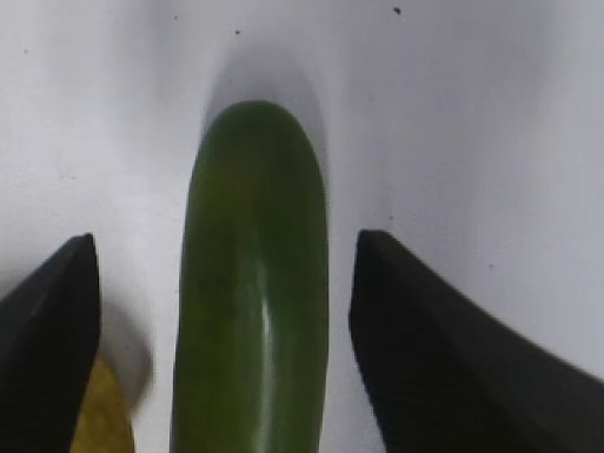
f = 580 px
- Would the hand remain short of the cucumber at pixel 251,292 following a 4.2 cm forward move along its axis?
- no
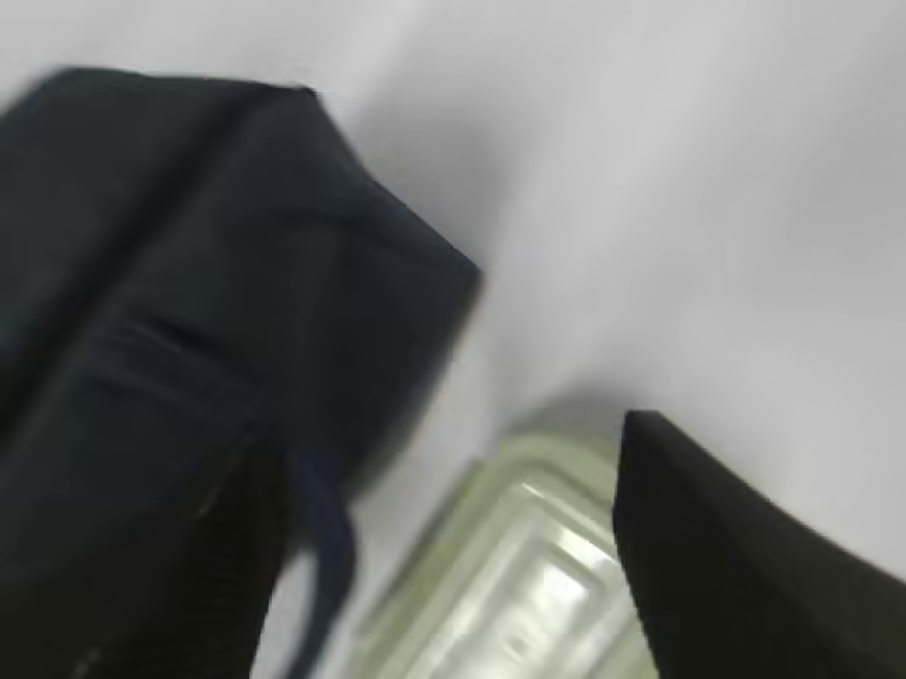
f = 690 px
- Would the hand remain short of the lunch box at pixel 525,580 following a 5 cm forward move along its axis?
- yes
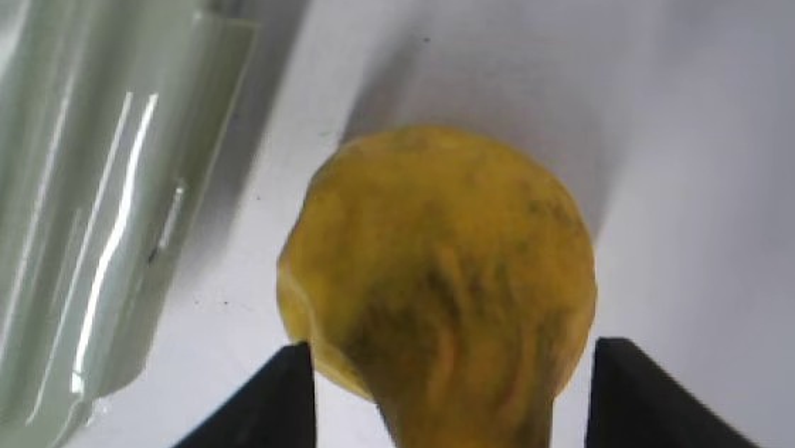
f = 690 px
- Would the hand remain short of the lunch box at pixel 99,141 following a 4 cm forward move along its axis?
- no
